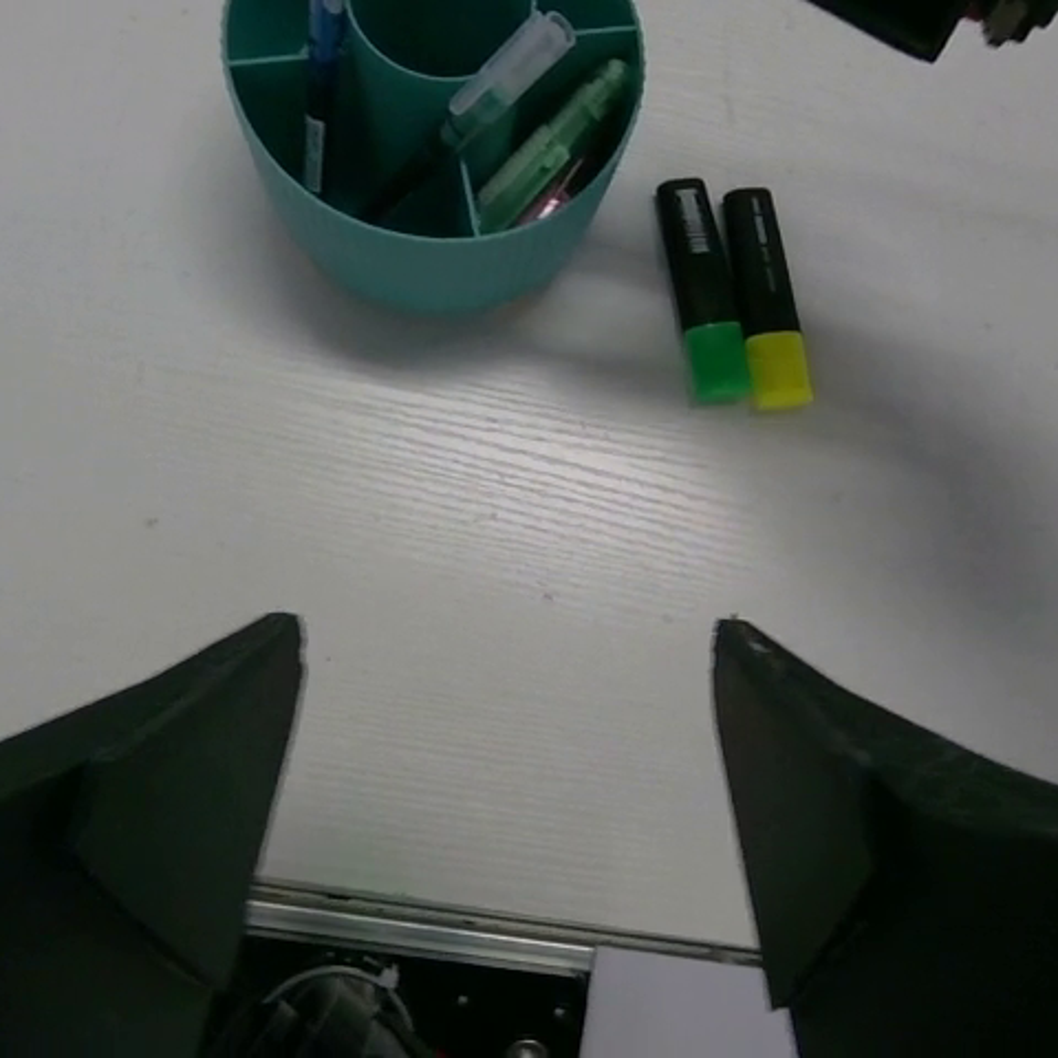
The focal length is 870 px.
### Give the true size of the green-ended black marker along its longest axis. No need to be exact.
0.11 m

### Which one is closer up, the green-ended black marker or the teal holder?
the teal holder

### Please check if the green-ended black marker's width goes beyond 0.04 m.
no

